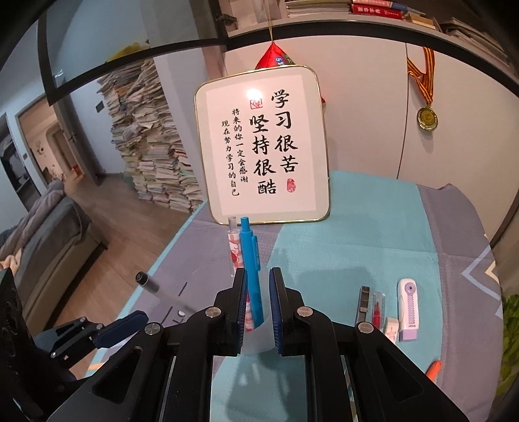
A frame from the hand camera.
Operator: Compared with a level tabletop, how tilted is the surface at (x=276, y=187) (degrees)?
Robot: 65
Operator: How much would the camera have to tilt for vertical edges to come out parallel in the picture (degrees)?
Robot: 40
